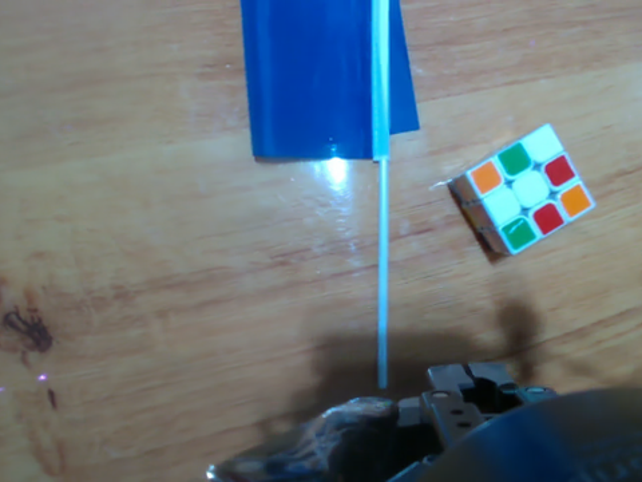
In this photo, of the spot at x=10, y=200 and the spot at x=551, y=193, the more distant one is the spot at x=10, y=200.
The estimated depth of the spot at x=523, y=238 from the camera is 336 millimeters.
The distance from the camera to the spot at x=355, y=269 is 394 millimeters.
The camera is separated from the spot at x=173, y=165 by 395 millimeters.
